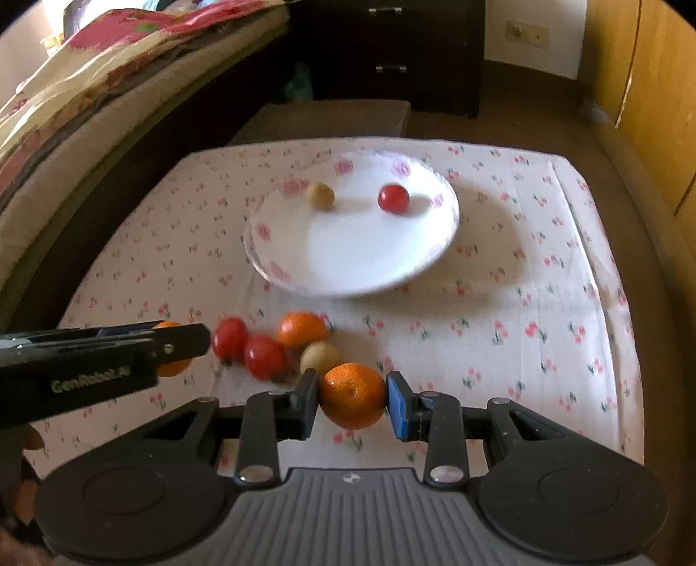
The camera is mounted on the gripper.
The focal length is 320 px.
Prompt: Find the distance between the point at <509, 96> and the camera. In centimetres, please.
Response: 97.0

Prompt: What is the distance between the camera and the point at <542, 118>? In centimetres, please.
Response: 88.2

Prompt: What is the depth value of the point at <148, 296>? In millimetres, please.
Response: 289

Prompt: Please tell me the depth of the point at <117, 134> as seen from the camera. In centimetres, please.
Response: 34.5

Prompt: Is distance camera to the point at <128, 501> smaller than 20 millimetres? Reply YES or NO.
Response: NO

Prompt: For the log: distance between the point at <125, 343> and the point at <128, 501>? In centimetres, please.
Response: 8.0

